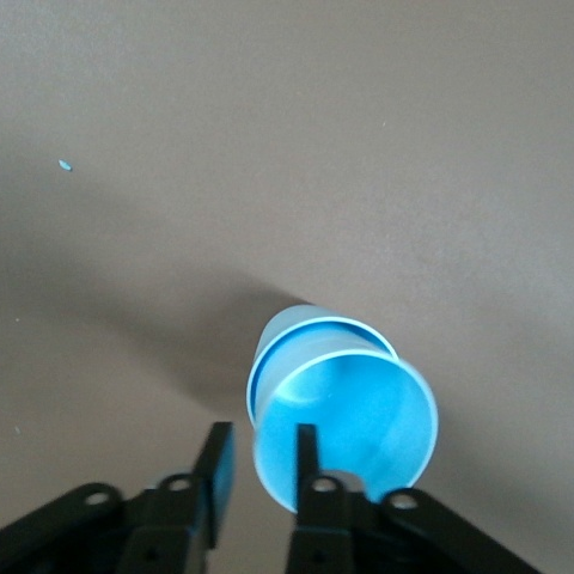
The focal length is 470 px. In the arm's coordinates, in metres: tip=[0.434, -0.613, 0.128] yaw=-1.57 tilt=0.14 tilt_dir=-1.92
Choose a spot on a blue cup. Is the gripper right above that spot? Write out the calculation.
Blue cup: at (328, 371)
Going straight down, the gripper lands at: (258, 426)
Offset right in the image ~ 0.047 m
Offset up in the image ~ -0.002 m
Image right, in the arm's axes = (cos(yaw), sin(yaw)) = (cos(-1.57), sin(-1.57)) = (0.001, -1.000)
Image up, in the arm's axes = (-sin(yaw), cos(yaw)) = (1.000, 0.001)
Move = offset right * image right + offset up * image up = 0.047 * (0.001, -1.000) + (-0.002) * (1.000, 0.001) = (-0.002, -0.047) m
New position = tip + move = (0.434, -0.613) + (-0.002, -0.047) = (0.432, -0.660) m
Distance to move = sqrt((-0.002)**2 + (-0.047)**2) = 0.047 m
Lined up (within 0.02 m)? 0.047 >= 0.02, so no
